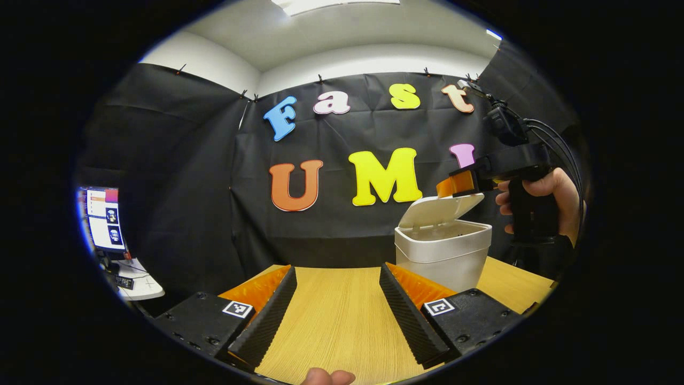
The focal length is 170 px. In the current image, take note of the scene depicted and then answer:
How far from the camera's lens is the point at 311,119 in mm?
861

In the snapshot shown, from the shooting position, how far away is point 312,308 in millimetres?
389

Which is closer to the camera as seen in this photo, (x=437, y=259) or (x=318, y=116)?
(x=437, y=259)

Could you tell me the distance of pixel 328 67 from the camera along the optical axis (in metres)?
0.965

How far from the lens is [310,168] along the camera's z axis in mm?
846

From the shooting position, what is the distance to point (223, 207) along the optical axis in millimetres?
740

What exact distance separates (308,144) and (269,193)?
36.3cm

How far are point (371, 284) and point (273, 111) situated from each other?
45.10 inches

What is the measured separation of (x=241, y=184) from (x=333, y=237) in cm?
58.0

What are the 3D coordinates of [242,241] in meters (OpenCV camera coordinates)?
(-0.534, 0.285, 0.796)

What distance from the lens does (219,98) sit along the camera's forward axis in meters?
0.664

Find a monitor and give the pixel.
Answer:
[103,216]

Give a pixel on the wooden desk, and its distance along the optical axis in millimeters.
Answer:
[336, 321], 330 millimeters

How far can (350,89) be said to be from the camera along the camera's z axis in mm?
838

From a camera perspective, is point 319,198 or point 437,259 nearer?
point 437,259

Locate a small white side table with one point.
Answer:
(140, 287)

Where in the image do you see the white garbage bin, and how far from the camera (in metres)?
[444, 256], 0.233 metres

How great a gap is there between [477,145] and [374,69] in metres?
0.877

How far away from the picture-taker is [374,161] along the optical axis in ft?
2.622

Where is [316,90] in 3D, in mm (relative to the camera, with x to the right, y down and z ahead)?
(-148, -753, 870)

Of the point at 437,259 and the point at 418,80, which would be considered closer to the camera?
the point at 437,259
